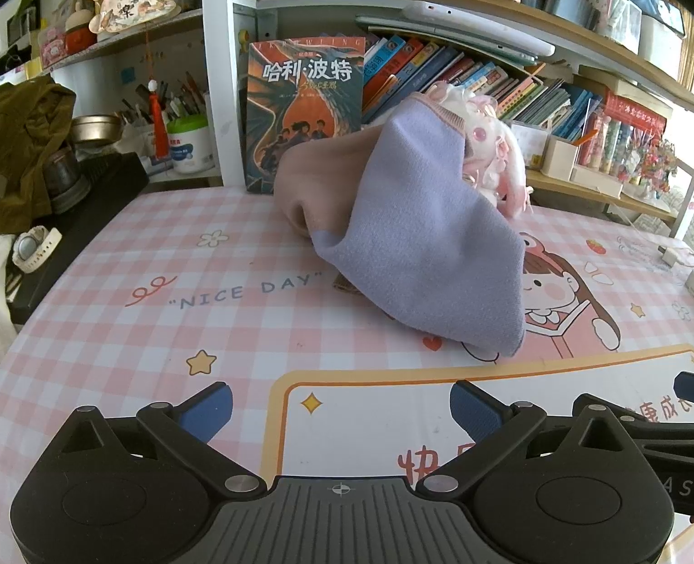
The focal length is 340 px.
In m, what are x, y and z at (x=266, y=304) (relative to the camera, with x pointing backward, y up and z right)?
(-0.301, -0.020, -0.073)

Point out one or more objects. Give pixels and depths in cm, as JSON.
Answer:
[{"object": "sweater", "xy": [433, 225], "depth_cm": 26.3}, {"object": "upright book", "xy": [303, 112], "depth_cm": 41.3}]

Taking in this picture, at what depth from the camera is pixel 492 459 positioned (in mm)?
64

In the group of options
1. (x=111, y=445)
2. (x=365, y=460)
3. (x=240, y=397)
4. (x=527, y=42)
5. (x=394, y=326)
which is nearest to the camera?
(x=111, y=445)

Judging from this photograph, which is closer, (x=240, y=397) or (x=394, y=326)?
(x=240, y=397)

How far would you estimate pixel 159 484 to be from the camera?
5.1 cm

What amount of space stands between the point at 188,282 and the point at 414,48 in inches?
18.59

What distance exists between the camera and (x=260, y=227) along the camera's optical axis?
1.335ft

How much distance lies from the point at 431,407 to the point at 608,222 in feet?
1.79

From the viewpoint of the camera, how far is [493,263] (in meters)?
0.25

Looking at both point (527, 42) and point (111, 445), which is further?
point (527, 42)

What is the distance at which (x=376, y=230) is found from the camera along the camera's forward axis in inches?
10.07

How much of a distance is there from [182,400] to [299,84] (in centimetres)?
39.9

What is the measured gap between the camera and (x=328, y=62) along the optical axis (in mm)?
382

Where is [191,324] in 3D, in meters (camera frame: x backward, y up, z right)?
(-0.279, -0.037, -0.139)

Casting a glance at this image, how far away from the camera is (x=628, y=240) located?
0.44 m

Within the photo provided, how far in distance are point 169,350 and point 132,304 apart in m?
0.09

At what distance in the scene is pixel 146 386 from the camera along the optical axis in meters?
0.23
